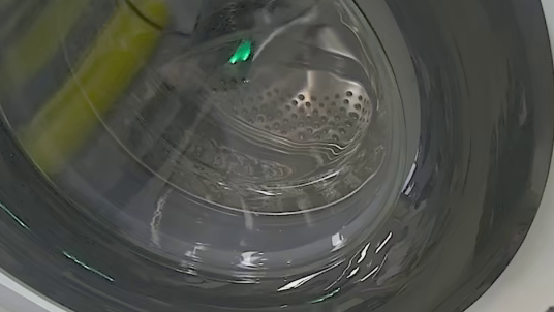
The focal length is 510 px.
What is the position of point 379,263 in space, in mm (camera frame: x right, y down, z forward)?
(78, 84, 392)

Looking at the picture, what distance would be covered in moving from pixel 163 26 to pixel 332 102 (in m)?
0.126

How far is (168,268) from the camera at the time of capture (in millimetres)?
477

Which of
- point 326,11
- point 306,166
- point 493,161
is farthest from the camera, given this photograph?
point 306,166

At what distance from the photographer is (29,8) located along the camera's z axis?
0.392 meters

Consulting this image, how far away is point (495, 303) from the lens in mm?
417

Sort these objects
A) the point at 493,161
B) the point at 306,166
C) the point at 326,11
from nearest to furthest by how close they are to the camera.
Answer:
1. the point at 493,161
2. the point at 326,11
3. the point at 306,166

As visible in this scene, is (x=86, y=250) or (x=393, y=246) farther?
(x=86, y=250)

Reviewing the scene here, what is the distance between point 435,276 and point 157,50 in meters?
0.263

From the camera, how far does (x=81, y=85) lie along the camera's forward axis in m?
0.437

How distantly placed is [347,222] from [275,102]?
4.37 inches

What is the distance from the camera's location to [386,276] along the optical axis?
1.279ft

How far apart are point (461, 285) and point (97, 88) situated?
31.2cm

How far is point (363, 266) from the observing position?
403 millimetres

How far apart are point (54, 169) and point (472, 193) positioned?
32.4 cm

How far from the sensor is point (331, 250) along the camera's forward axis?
1.414 ft

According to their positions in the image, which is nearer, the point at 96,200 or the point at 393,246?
the point at 393,246

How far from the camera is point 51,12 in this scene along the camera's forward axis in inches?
15.66

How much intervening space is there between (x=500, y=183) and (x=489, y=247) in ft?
0.183

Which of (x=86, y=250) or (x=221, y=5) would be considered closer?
(x=221, y=5)

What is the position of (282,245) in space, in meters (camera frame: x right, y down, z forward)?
(0.004, 0.079, 0.460)

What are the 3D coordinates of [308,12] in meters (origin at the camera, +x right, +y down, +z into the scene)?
(0.023, -0.094, 0.363)

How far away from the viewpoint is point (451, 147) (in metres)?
0.321
